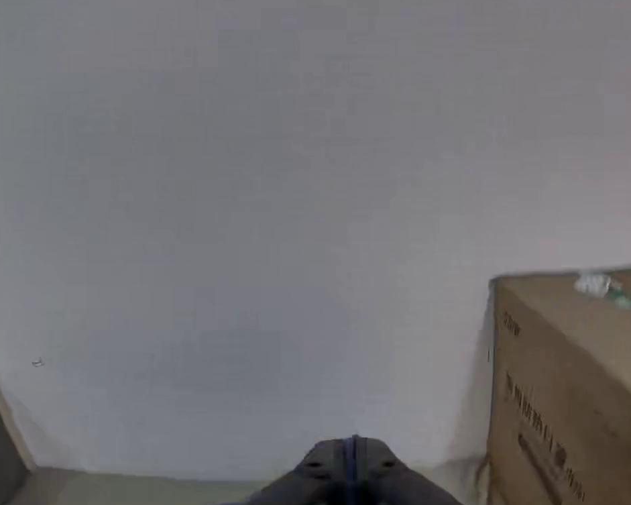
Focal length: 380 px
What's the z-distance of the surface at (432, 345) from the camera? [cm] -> 81.8 centimeters from the camera.
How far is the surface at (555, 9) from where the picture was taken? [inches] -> The camera is 25.9 inches from the surface at (555, 9).
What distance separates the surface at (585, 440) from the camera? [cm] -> Approximately 36.7 centimeters.
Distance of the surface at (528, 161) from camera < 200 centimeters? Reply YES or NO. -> YES
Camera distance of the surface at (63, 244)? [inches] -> Somewhere near 32.3 inches.
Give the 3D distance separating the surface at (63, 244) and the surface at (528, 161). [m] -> ~1.107 meters
